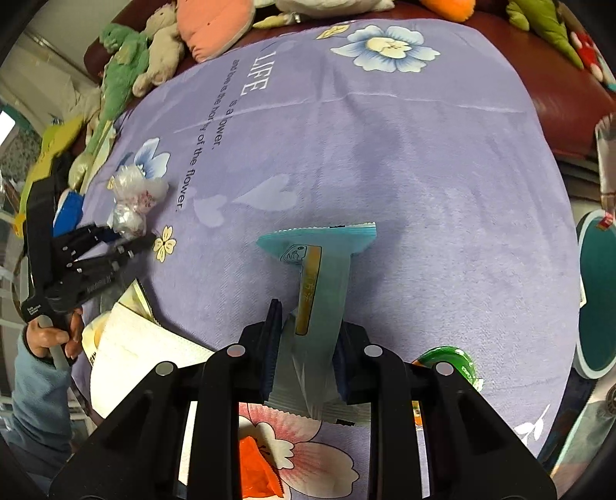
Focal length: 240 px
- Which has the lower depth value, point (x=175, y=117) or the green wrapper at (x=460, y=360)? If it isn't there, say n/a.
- The green wrapper at (x=460, y=360) is in front.
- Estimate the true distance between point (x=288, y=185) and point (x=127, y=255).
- I get 0.177 meters.
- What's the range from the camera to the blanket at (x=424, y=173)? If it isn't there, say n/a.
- Depth: 0.157 meters.
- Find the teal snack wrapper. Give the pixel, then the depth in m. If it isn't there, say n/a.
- (x=323, y=265), 0.098 meters
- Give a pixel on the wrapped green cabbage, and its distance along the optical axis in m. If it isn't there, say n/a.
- n/a
